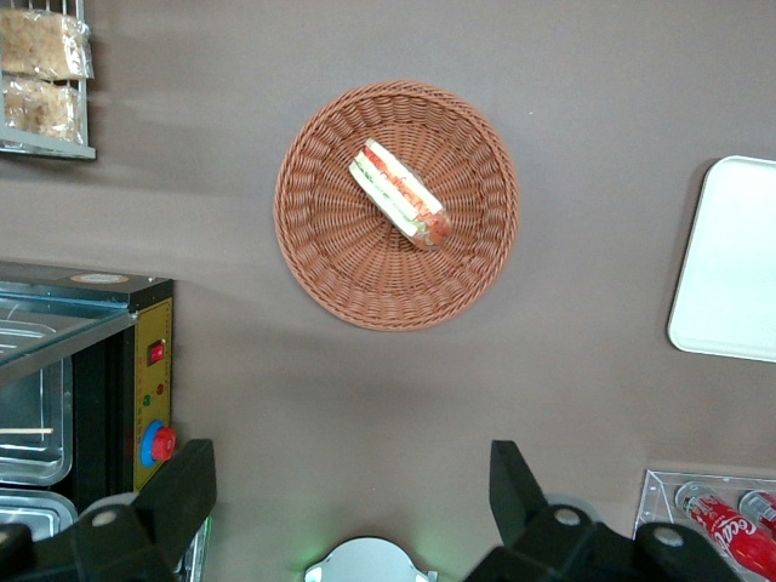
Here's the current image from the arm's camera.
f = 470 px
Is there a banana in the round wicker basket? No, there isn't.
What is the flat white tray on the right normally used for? Carrying or serving food
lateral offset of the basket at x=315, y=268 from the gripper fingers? left by 8.1 centimetres
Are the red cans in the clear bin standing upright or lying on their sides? The red cans are lying on their sides.
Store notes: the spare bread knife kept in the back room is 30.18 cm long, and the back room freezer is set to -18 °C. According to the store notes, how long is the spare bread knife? The spare bread knife is 30.18 cm long.
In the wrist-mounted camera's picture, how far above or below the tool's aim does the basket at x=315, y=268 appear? up by 1.6 centimetres
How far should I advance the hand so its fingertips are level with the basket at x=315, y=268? 44.1 centimetres
